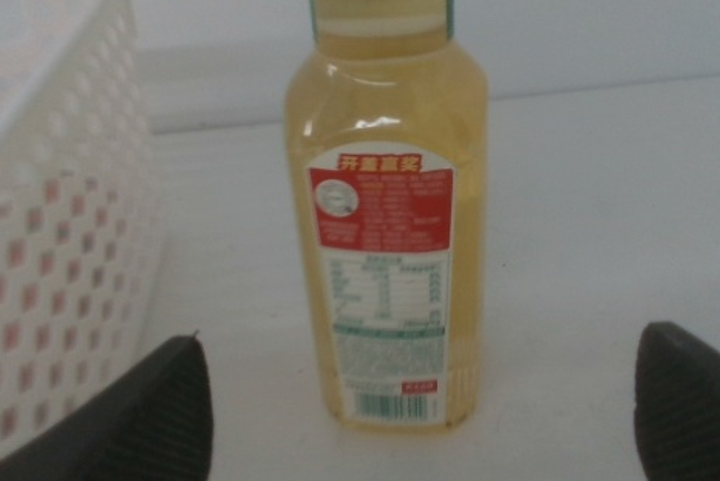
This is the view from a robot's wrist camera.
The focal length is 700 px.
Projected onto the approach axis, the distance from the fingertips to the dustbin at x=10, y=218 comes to 73 millimeters.
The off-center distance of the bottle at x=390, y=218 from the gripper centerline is 6 millimeters to the left.
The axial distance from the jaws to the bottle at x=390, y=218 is 82 millimeters.
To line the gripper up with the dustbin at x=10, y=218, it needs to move 107 millimeters to the left.
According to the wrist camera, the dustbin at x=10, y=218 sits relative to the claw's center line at 1 millimeter up.
